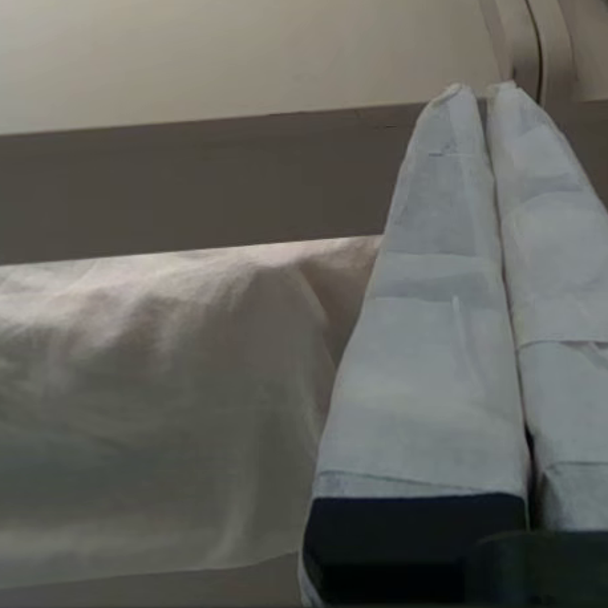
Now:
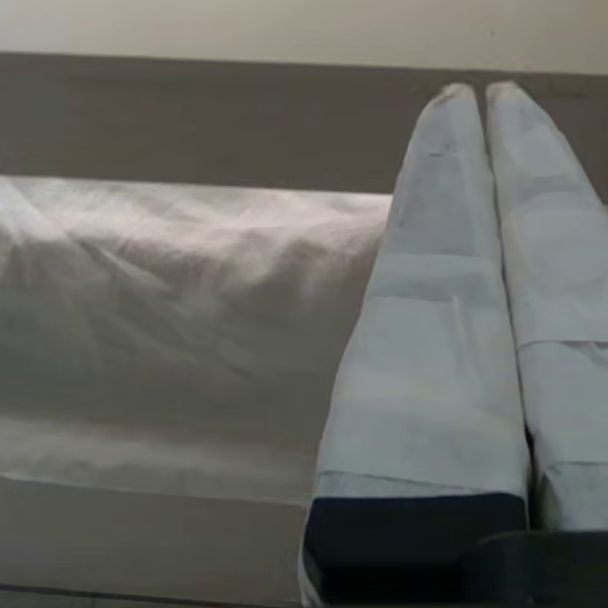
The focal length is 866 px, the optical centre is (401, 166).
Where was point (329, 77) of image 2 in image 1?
[127, 138]
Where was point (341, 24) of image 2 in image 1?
[136, 79]
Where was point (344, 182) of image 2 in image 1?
[166, 243]
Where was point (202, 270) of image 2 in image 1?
[47, 341]
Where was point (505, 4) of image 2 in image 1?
[309, 38]
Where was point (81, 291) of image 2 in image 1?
out of view
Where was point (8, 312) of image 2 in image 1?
out of view
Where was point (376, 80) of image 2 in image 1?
[177, 135]
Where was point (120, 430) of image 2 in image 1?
out of view
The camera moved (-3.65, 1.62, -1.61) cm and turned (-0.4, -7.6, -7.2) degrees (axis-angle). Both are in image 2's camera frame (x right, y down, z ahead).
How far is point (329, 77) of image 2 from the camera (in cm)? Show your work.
Same point in image 1: (127, 138)
Lens distortion: small
Corrected for the turn = (127, 138) rotated by (0.4, 7.6, 7.2) degrees = (254, 107)
Disparity in x = 254 - 329 = -75 px
Pixels from centre = 254 - 401 = -147 px
Depth = (focal length * move right - pixels from centre * move ahead) / disparity = (866 * (-3.65) - (-147) * (-1.61)) / (-75) = (-3160.9 - 236.67) / (-75) = -3397.57 / (-75) = 45.3 cm
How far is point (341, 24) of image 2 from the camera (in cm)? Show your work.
Same point in image 1: (136, 79)
Lens distortion: small
Corrected for the turn = (136, 79) rotated by (0.4, 7.6, 7.2) degrees = (270, 51)
Disparity in x = 270 - 341 = -71 px
Pixels from centre = 270 - 401 = -131 px
Depth = (focal length * move right - pixels from centre * move ahead) / disparity = (866 * (-3.65) - (-131) * (-1.61)) / (-71) = (-3160.9 - 210.91) / (-71) = -3371.81 / (-71) = 47.5 cm
